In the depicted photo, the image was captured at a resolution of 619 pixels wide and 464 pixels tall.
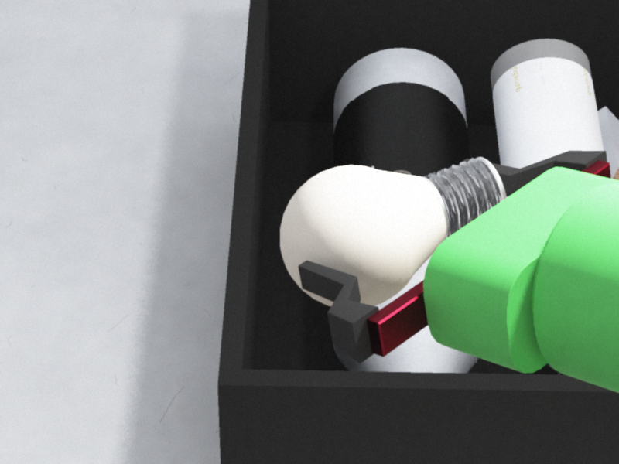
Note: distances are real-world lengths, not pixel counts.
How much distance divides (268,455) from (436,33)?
40.2 cm

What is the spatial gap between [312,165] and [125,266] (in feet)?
0.526

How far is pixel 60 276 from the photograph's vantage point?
107.1 centimetres

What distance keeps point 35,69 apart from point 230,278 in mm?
429

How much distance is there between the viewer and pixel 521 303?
1.734 ft

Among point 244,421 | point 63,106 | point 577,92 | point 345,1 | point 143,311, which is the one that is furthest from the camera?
point 63,106

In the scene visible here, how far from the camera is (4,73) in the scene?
125.1 cm

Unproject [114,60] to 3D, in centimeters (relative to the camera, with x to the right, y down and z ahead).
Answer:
(-14.7, -12.9, 126.5)

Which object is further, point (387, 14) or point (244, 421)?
point (387, 14)

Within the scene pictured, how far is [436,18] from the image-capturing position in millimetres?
1144

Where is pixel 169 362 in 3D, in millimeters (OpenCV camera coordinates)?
(-84, 78, 1011)

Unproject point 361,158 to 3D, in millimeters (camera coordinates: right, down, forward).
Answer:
(32, -45, 1029)

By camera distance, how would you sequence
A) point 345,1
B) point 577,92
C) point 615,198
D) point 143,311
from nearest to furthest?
point 615,198, point 577,92, point 143,311, point 345,1

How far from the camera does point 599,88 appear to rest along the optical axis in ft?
3.863

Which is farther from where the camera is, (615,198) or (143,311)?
(143,311)

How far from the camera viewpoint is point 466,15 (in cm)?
114.2

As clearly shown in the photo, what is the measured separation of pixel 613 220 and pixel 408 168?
0.490 m

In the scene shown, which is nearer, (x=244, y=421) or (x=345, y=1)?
(x=244, y=421)

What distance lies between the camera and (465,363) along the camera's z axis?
0.934 m

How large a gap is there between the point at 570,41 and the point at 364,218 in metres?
0.609

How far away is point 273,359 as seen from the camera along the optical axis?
1.009m

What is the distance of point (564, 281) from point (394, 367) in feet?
1.302

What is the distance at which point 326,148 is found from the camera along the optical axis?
1176 mm
